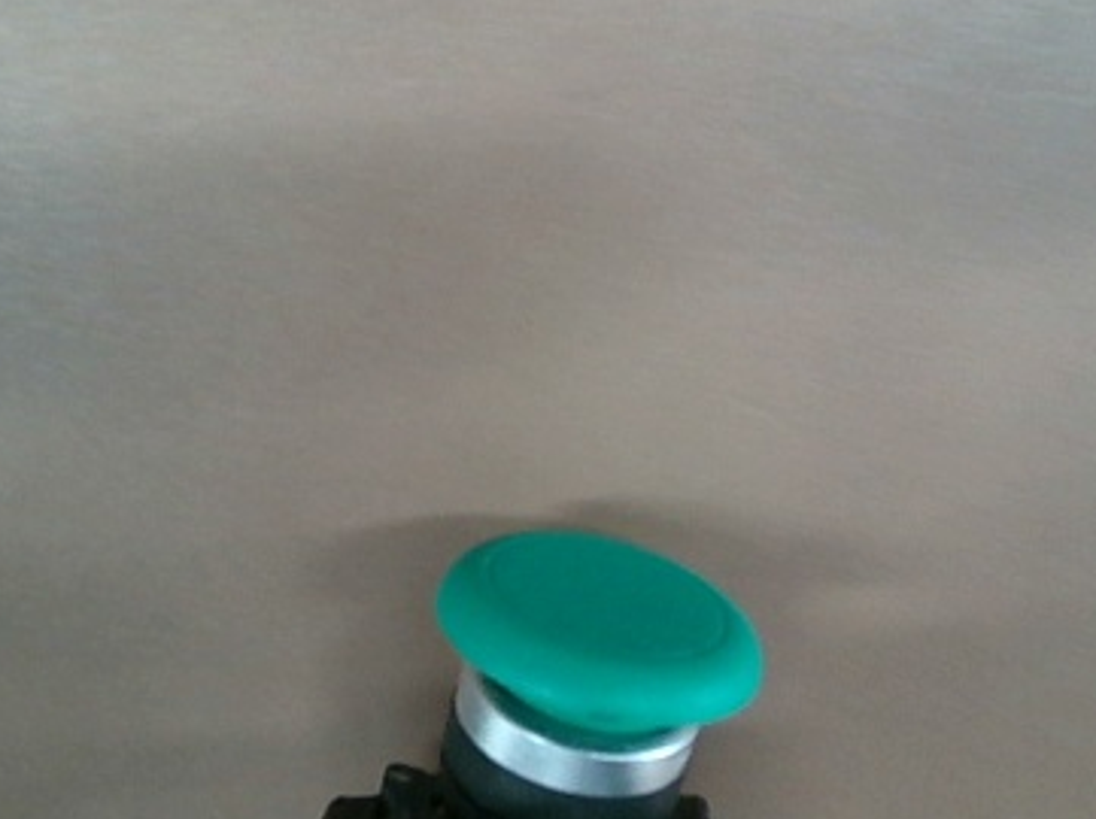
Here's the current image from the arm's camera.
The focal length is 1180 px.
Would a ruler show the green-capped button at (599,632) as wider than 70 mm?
nope
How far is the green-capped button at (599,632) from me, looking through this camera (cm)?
13.6 cm
